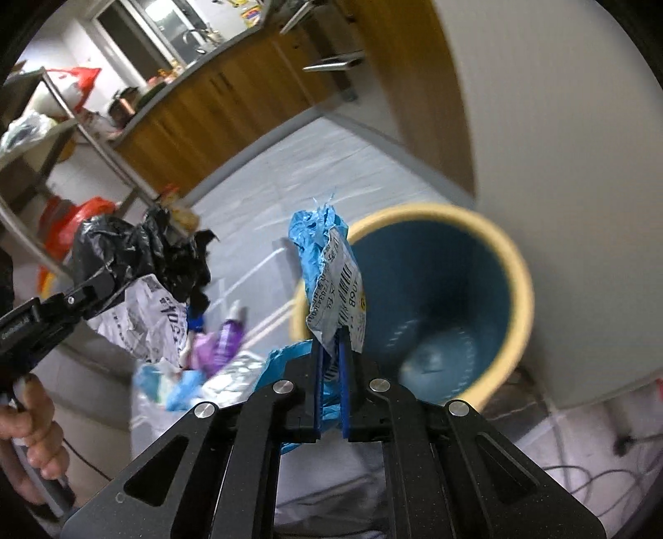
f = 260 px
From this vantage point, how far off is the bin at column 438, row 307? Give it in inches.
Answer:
About 16.7 inches
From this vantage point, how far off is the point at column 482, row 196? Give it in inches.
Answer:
About 10.1 inches
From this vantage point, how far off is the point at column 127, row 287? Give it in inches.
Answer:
About 5.3 inches
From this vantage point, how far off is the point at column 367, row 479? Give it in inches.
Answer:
About 7.3 inches
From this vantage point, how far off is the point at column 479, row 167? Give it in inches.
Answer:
About 9.0 inches
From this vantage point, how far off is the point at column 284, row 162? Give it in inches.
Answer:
About 48.6 inches
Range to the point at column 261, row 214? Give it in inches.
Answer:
About 40.1 inches
